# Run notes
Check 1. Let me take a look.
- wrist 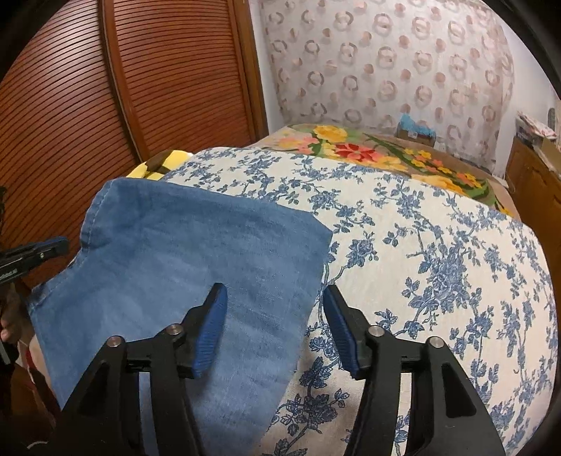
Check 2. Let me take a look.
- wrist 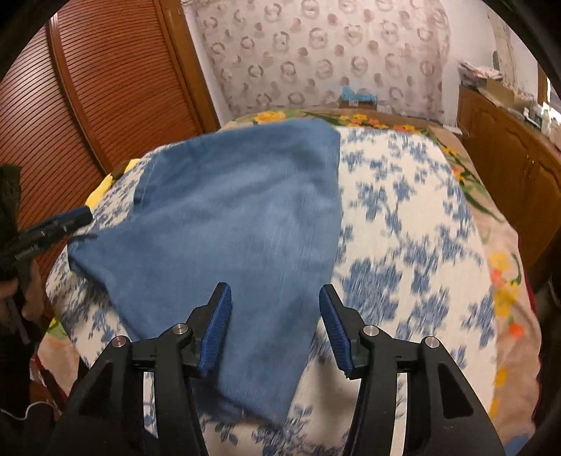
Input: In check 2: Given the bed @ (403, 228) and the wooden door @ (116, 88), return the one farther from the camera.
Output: The wooden door
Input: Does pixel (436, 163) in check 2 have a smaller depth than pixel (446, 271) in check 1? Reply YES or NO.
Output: NO
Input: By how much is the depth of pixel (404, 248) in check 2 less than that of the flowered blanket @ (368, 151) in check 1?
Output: 31.5 in
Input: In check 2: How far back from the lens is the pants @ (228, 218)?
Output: 7.2 in
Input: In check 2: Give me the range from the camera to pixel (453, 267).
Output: 5.5 in
